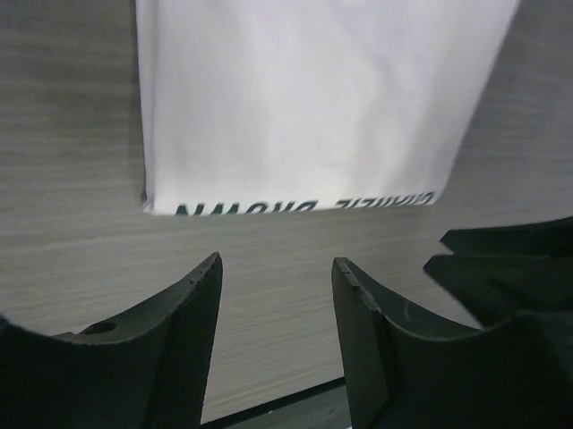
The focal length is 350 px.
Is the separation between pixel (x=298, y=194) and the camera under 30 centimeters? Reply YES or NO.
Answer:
YES
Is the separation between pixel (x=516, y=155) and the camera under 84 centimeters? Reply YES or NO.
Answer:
YES
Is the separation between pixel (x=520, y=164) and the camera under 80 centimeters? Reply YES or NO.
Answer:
YES
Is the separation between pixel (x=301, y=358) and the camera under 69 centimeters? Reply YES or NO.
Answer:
YES
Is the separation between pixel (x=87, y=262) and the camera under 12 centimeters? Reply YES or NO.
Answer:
NO
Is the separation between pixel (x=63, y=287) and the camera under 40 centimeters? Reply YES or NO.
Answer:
YES
